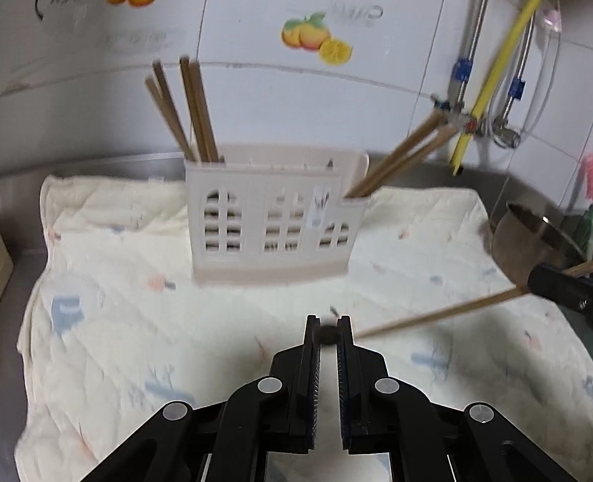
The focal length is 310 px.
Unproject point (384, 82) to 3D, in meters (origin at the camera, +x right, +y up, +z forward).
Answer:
(0.123, 0.231, 0.391)

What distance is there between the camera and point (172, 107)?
0.207m

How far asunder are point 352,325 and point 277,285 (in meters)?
0.097

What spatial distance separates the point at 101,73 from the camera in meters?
0.273

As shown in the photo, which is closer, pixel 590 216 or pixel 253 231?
pixel 253 231

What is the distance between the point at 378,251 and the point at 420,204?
138 mm

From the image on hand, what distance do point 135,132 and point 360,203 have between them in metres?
0.291

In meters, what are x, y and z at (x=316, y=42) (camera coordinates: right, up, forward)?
(0.019, 0.254, 0.333)

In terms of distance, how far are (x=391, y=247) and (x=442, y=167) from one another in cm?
18.6

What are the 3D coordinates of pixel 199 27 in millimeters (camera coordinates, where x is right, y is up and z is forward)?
(-120, 248, 283)

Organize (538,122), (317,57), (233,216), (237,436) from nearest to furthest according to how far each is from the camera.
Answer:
(237,436)
(233,216)
(317,57)
(538,122)

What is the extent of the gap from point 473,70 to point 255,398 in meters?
0.561

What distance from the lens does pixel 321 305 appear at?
13.03 inches

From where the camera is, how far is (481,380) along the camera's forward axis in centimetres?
25.8

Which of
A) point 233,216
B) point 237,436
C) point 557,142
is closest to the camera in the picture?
point 237,436

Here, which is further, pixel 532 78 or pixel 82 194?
pixel 532 78

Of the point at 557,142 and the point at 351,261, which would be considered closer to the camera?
the point at 351,261

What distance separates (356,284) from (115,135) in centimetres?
36.1

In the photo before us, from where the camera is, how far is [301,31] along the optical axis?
320mm

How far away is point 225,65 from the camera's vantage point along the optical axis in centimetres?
32.2

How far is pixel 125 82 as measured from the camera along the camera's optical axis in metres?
0.292

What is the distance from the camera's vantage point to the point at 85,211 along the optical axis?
31.5 centimetres

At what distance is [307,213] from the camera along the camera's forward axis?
30.7cm
